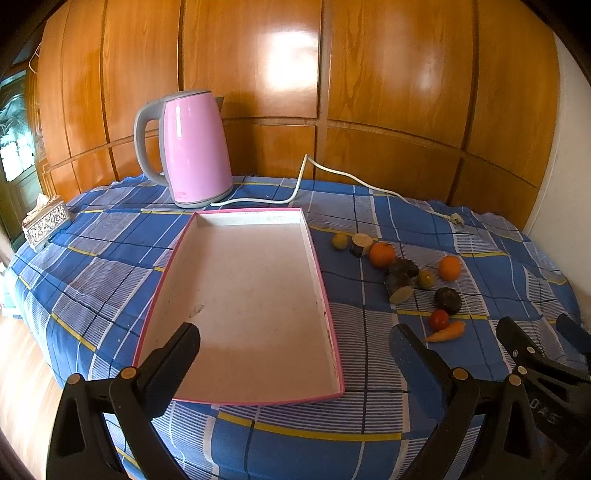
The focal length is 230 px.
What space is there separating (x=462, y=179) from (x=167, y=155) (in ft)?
2.358

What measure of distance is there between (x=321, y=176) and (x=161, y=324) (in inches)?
19.31

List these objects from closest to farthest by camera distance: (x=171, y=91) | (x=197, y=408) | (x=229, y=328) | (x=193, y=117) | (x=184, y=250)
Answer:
(x=197, y=408)
(x=229, y=328)
(x=184, y=250)
(x=193, y=117)
(x=171, y=91)

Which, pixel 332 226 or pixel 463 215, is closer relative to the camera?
pixel 332 226

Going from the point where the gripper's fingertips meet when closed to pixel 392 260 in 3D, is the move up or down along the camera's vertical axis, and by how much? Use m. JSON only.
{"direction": "up", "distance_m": 0.029}

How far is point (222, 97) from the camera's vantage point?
36.9 centimetres

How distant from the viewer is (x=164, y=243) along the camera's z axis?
1.125 ft

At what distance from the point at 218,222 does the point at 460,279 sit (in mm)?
425

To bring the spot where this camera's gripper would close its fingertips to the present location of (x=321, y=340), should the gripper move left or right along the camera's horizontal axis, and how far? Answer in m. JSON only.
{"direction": "right", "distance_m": 0.028}

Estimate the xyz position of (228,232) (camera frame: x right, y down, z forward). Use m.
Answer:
(-0.107, -0.040, 0.361)

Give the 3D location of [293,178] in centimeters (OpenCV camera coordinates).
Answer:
(-0.1, -20.6, 57.1)

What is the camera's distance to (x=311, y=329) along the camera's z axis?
229mm

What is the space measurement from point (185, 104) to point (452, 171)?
0.639m

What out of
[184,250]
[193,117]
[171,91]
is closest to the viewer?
[184,250]

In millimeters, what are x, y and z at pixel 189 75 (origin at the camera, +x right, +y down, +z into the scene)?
(-276, -481, 411)

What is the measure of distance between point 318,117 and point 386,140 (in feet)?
0.566

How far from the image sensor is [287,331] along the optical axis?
22.7 cm

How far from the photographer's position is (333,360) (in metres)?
0.182

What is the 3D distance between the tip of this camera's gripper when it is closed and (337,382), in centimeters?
8.3

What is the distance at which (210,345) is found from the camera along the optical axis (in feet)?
0.682

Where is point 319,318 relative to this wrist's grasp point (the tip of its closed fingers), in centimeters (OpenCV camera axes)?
(2.9, 3.2, 11.0)

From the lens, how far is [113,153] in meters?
0.584

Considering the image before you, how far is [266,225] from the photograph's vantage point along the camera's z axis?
0.379m

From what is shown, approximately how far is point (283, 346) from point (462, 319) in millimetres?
243

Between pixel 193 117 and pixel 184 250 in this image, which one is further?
pixel 193 117

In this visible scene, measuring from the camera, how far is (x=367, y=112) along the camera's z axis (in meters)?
0.429

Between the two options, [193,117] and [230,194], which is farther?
[230,194]
